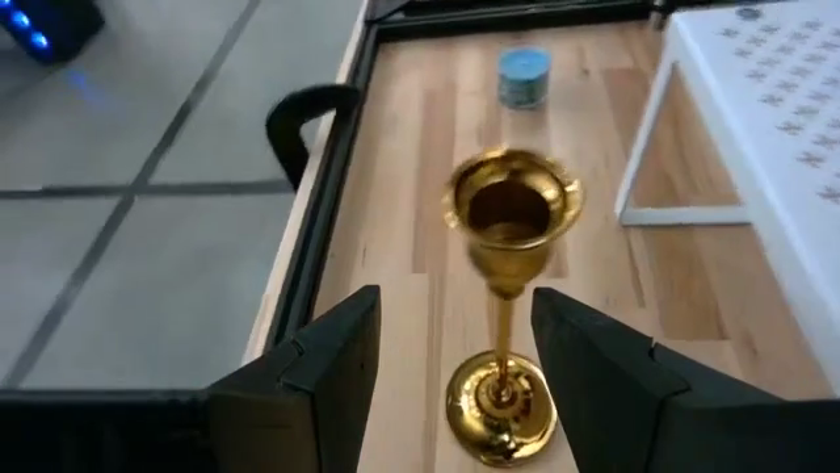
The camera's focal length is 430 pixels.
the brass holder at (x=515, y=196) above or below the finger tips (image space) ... above
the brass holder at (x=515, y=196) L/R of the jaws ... right
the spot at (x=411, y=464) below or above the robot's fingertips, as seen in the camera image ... below
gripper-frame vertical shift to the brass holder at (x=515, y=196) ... 2.8 cm up
